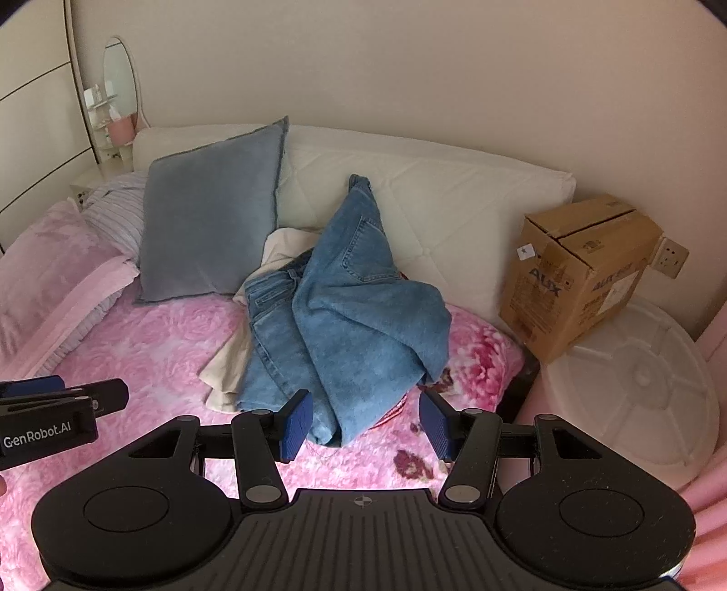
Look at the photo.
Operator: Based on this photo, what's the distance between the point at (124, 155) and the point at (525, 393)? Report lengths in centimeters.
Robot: 194.8 cm.
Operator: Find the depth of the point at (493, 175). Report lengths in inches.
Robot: 21.8 in.
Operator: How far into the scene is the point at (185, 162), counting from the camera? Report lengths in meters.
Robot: 0.675 m.
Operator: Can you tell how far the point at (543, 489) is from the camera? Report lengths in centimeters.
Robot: 5.5 cm.
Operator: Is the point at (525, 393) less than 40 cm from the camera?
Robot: No.
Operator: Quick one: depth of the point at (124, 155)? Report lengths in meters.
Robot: 1.240 m.
